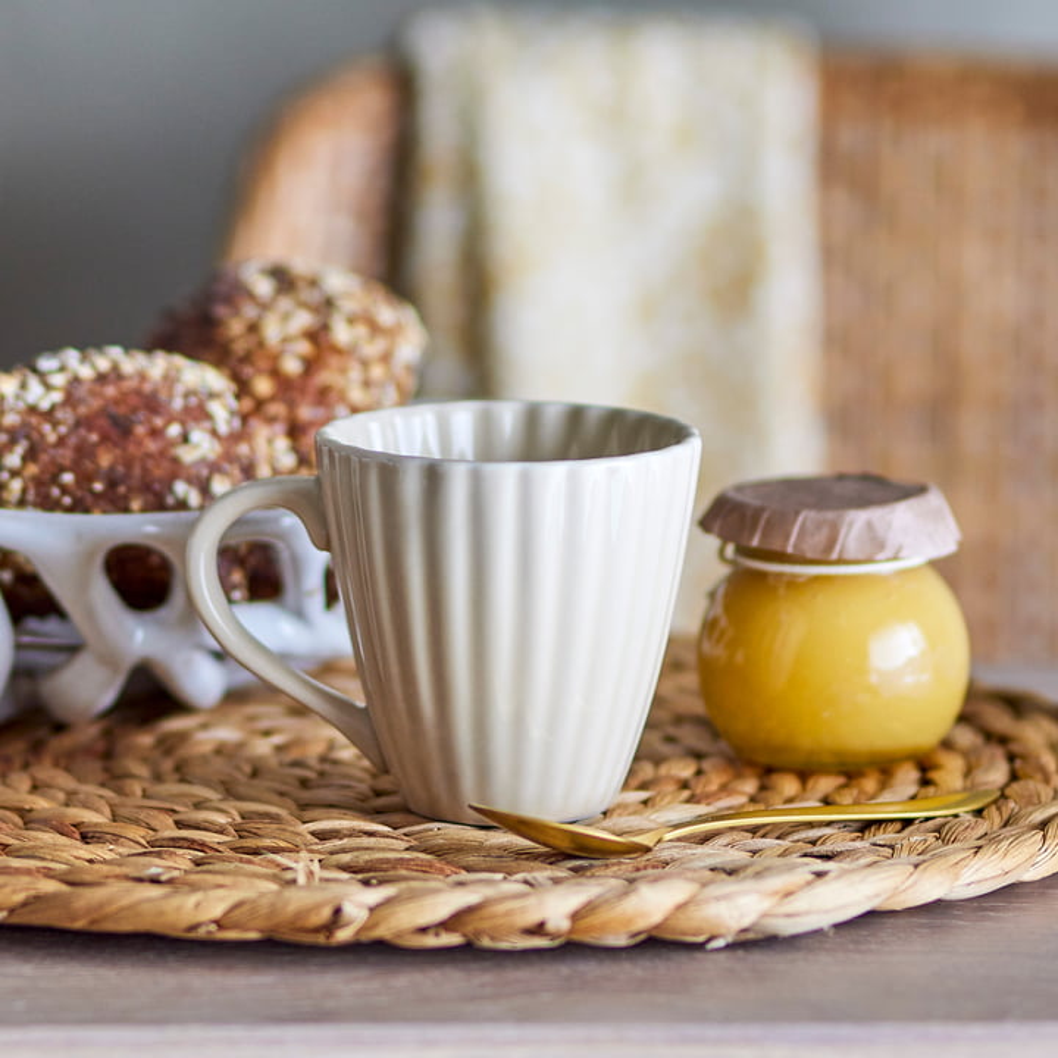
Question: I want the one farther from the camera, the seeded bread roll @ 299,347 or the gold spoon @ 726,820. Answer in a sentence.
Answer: Of the seeded bread roll @ 299,347 and the gold spoon @ 726,820, the one sitting further away is the seeded bread roll.

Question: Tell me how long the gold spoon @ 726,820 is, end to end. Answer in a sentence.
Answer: The longest measurement of the gold spoon @ 726,820 is around 13.2 cm.

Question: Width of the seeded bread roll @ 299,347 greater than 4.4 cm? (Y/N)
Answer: Y.

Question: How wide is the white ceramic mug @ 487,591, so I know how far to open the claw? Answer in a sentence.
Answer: Side to side, the width of the white ceramic mug @ 487,591 is about 10.6 cm.

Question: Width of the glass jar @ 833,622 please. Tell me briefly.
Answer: For the glass jar @ 833,622, the width is 7.2 cm.

